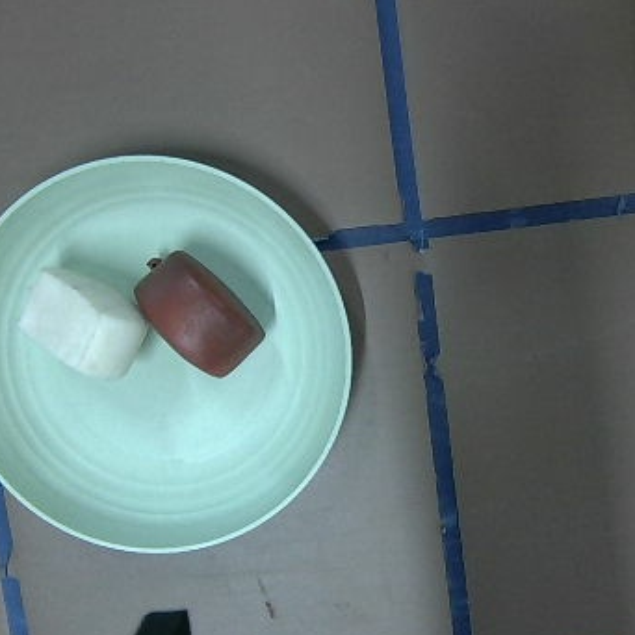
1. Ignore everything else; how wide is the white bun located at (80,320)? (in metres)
0.062 m
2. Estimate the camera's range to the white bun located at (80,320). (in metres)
0.405 m
